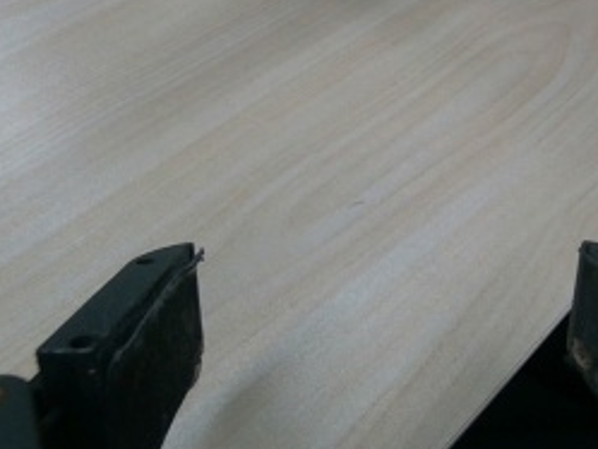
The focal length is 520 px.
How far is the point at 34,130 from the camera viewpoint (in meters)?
0.172

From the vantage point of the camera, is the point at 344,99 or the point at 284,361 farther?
the point at 344,99

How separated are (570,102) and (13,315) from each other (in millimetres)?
171

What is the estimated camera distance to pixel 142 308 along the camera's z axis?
0.078 meters

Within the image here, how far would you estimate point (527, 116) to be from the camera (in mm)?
158

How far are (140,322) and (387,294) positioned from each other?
0.070 m

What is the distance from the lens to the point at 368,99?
0.167m

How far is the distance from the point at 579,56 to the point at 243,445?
16.2cm

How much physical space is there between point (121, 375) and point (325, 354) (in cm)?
6.1

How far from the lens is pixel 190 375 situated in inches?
4.18

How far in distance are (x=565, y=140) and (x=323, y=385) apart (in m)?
0.103

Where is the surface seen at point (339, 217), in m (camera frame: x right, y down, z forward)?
(0.011, -0.002, 0.143)

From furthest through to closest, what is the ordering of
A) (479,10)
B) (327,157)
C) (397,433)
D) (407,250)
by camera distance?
(479,10)
(327,157)
(407,250)
(397,433)

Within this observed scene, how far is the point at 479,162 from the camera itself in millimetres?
149

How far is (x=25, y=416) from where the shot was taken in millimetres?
60

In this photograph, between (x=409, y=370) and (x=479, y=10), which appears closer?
(x=409, y=370)

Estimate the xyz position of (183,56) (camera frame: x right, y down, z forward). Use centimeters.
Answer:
(-4.0, -5.8, 18.7)

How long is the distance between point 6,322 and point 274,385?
0.228 ft

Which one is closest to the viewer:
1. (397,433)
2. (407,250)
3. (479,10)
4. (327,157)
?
(397,433)

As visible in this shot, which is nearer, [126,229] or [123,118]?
[126,229]

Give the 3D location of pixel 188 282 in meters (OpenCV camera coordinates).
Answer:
(-0.019, 0.010, 0.092)

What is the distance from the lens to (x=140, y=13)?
0.203m

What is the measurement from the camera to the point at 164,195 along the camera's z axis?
6.00 inches
